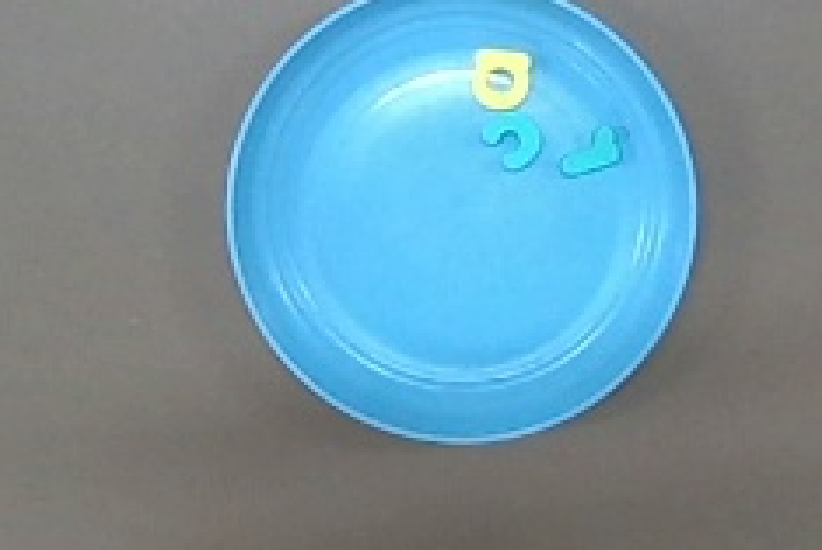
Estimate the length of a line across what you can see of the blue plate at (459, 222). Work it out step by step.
Physical span ≈ 19.6 cm
Edge pixels: (229, 211), (694, 211)
Span in pixels = 694 - 229 = 465 px
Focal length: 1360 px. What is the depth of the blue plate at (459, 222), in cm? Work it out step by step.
Distance from the camera = focal length · physical span / span in pixels = 1360 · 19.6 / 465 = 57.3 cm
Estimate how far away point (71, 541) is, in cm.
61.4
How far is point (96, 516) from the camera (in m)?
0.613
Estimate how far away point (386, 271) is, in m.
0.591
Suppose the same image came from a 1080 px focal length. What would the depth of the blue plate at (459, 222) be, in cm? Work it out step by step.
Distance from the camera = focal length · physical span / span in pixels = 1080 · 19.6 / 465 = 45.5 cm
